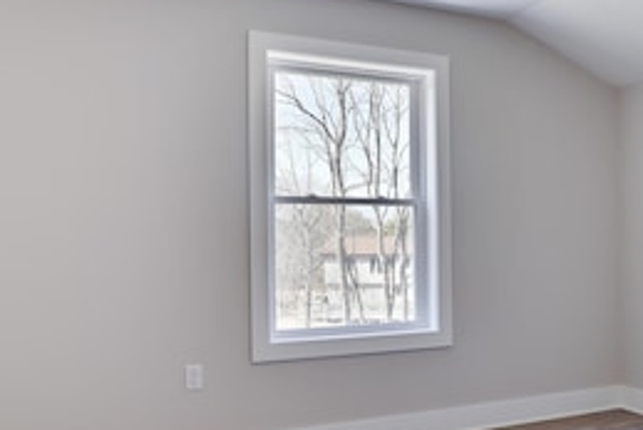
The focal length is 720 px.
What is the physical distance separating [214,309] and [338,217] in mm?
808

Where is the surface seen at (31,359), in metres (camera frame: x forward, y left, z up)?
(3.53, 1.20, -0.64)

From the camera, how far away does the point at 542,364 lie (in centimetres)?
419

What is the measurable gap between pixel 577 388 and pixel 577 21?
222 cm

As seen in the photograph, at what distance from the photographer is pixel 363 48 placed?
3.97 m

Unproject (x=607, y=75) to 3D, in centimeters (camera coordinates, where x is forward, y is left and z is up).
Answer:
(431, -180, 89)

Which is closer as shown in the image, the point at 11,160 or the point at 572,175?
the point at 11,160

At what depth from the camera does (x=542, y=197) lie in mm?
4244

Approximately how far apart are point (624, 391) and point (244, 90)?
2.90m

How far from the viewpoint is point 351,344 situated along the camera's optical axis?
387 cm

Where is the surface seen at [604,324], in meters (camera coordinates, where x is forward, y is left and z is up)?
(4.34, -1.82, -0.70)

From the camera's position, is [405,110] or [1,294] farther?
[405,110]

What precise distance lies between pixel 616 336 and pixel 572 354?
37 cm

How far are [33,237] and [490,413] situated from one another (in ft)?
8.10

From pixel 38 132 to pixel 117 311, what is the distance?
85cm

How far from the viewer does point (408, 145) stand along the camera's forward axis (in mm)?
4157

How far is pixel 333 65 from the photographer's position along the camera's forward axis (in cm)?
401

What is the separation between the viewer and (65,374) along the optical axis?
3.56 m

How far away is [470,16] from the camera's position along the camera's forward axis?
4.16m

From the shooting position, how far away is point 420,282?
13.5 feet

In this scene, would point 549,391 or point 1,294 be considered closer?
point 1,294
